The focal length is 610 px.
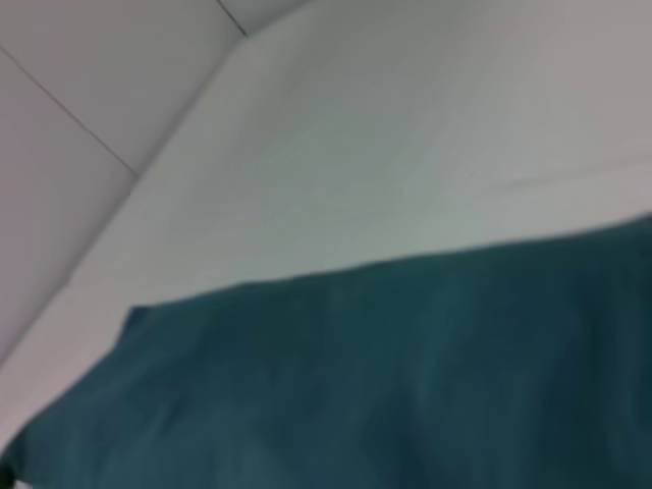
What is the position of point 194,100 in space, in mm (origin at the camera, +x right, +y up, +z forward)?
(-250, 267, 1127)

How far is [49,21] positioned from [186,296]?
22.58 inches

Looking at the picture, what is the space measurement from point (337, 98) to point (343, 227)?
25.5 cm

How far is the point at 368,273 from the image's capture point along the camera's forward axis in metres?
0.458

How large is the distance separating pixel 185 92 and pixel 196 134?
17.3 cm

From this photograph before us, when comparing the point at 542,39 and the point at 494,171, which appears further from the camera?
the point at 542,39

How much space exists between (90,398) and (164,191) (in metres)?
0.393

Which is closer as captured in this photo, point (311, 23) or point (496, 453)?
point (496, 453)

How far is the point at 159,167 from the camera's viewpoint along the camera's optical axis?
987 millimetres

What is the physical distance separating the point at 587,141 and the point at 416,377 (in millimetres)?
194

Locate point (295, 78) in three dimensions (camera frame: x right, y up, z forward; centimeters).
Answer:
(-5.0, 23.4, 86.2)

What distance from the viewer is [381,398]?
0.366 metres

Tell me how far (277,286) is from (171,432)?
5.57 inches

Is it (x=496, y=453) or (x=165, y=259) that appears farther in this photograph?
(x=165, y=259)

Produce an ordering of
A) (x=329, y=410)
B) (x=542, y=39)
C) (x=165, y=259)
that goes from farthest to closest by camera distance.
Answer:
(x=165, y=259) > (x=542, y=39) > (x=329, y=410)

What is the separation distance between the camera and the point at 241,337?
1.665 ft

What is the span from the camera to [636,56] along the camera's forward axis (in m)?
0.437

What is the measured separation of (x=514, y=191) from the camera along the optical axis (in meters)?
0.420

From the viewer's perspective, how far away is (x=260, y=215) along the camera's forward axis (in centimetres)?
64.4

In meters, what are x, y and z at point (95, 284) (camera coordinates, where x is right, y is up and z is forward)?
(-0.311, -0.049, 0.818)

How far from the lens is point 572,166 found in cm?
40.3

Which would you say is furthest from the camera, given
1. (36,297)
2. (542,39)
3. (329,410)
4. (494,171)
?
(36,297)

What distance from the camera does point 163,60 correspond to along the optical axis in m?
1.084
